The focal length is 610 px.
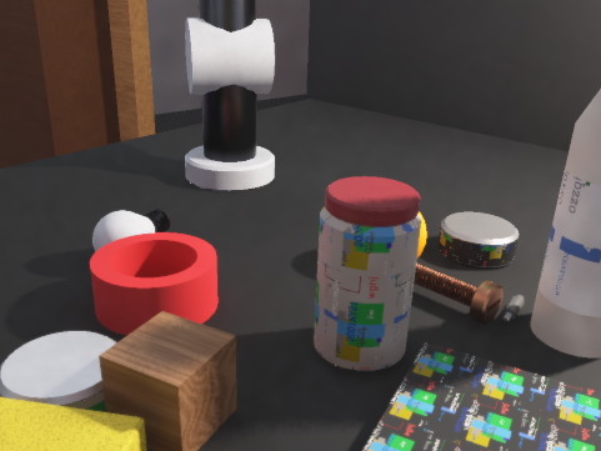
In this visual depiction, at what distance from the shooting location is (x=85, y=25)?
2068mm

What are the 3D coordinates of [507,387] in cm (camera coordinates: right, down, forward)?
(14.9, 11.6, 43.2)

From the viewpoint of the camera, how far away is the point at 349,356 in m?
0.471

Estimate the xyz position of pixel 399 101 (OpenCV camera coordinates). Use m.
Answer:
(0.207, -0.258, 1.278)

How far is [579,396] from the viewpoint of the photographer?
1.395 ft

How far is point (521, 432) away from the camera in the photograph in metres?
0.390

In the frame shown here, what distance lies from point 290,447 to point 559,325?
25.8 centimetres

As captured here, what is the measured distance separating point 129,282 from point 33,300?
0.124 metres

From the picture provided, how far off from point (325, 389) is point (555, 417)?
0.163 m

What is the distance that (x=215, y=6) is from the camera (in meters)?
0.778

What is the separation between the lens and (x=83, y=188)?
83.8 centimetres

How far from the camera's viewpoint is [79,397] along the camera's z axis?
39.6cm

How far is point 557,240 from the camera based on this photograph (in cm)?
50.0
